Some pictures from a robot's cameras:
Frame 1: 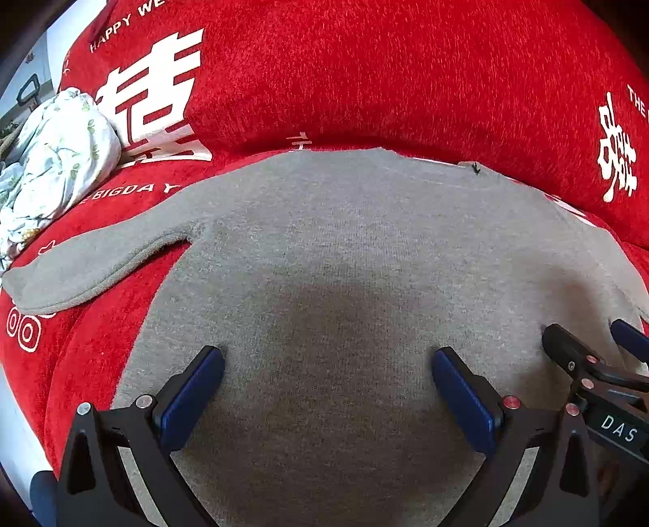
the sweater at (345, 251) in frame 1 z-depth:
15cm
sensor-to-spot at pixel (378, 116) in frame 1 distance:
26cm
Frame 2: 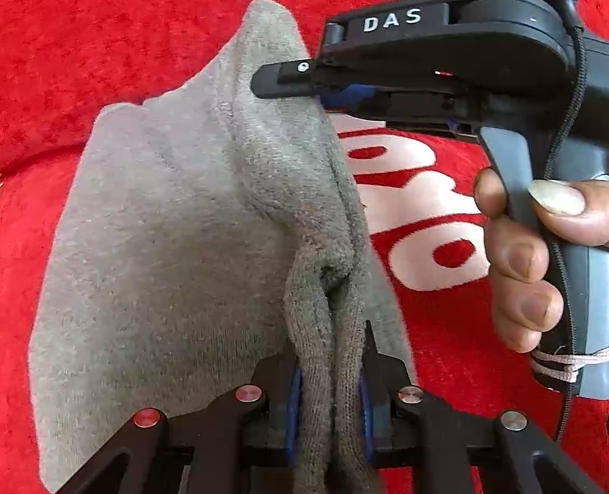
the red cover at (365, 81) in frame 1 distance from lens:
23cm
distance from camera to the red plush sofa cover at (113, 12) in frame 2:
19cm
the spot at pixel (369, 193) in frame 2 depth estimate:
28cm
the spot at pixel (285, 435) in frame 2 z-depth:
7cm
